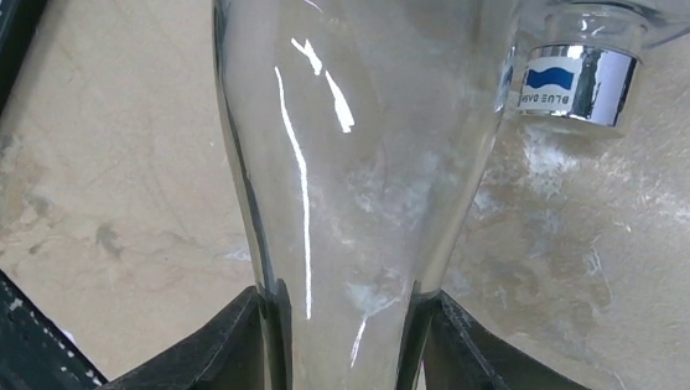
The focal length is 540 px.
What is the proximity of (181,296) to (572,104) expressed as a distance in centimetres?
22.1

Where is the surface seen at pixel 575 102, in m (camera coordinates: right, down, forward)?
(0.067, -0.027, 0.156)

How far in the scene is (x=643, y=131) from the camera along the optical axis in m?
0.208

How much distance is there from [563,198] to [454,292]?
0.199 ft

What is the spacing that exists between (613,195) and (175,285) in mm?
221

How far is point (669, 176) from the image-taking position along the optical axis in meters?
0.205

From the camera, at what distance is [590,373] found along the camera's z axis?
21.4 centimetres

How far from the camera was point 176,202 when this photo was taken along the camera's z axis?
29.2cm

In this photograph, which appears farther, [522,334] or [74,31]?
[74,31]

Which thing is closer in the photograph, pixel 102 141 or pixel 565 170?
pixel 565 170

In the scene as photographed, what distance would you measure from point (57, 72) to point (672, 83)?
1.044 ft

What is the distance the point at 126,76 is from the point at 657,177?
0.876ft

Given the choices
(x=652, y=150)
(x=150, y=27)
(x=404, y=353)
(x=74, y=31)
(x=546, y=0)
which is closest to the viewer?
(x=404, y=353)

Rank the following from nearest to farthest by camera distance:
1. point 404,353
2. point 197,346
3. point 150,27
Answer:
point 197,346 < point 404,353 < point 150,27

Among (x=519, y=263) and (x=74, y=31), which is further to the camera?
(x=74, y=31)

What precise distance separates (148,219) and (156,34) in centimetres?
10.0

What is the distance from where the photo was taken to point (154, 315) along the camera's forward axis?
0.977ft

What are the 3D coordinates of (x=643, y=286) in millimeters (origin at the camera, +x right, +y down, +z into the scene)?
(118, 36, 207)

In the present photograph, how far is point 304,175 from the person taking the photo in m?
0.131

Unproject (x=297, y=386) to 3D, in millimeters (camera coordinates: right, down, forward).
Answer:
(-11, 45, 122)

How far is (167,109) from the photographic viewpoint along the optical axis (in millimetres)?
294

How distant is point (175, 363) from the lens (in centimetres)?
8.9

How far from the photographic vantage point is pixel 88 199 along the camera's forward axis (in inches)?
12.40
